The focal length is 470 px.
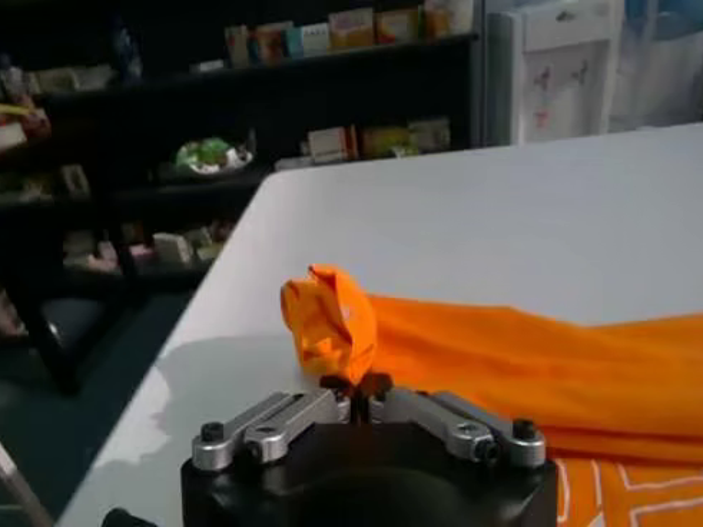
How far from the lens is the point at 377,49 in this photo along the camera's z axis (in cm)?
150.7

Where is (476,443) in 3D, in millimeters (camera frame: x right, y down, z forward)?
(42, 61, 159)

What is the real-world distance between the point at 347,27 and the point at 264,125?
1.623ft

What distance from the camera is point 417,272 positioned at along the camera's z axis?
0.375 metres

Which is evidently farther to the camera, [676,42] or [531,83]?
[676,42]

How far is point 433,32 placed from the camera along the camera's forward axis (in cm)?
155.4

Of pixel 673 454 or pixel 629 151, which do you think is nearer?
pixel 673 454

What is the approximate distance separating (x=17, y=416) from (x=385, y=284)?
1.627m

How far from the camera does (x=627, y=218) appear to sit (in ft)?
1.330

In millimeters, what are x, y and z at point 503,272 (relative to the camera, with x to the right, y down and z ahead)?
(114, 7, 358)

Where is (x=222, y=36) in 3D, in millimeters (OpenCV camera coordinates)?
(-481, -844, 1730)

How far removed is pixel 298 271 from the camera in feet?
1.310

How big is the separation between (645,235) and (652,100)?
5.896 ft

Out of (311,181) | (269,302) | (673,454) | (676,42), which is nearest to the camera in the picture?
(673,454)

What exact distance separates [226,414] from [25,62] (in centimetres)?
216.8

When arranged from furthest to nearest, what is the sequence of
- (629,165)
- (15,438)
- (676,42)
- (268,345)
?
(676,42), (15,438), (629,165), (268,345)

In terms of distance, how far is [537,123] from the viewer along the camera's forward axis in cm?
151.1

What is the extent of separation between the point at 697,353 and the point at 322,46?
1633 millimetres

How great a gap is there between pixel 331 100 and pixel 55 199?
1199 millimetres

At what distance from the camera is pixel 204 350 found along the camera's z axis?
0.321 meters

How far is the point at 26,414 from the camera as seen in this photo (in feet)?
4.787

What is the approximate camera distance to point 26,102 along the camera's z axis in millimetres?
1478

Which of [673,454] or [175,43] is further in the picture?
[175,43]
